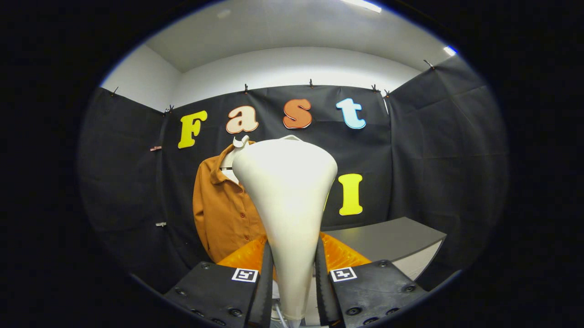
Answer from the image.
estimated depth of the grey table at (392, 237) (metres) = 0.400
range delta the spot at pixel (349, 66) minus the orange-brown button shirt at (223, 214) (metres) = 0.524
the spot at pixel (377, 148) depth (metres) = 0.937
lens-to-spot at pixel (311, 79) distance (metres) = 0.967
